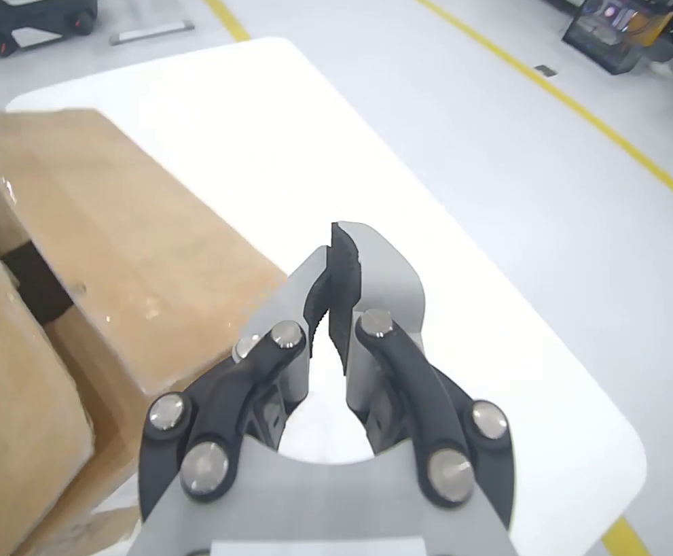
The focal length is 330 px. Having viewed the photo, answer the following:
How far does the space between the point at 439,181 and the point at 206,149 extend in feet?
3.496

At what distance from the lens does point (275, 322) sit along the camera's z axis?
9.4cm

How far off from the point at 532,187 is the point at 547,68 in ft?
3.702

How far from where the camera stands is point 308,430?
34.4cm

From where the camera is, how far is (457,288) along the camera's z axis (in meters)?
0.429

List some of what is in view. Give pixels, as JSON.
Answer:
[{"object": "box", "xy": [83, 240]}]

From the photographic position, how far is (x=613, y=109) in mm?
1734

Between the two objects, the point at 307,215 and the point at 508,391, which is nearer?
the point at 508,391

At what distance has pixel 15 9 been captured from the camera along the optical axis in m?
1.335

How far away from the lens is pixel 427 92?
1.633 metres

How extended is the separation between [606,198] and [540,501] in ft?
5.181

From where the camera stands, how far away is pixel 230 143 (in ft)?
1.731

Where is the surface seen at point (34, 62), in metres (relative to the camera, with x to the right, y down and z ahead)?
(-1.606, -1.133, 1.507)

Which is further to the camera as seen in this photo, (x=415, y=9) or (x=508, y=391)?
(x=415, y=9)

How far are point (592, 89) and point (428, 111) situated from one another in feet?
3.882

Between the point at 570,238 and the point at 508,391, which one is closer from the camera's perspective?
the point at 508,391

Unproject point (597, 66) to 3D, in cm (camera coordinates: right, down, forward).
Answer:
(176.6, -141.3, 194.8)

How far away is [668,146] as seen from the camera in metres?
1.627
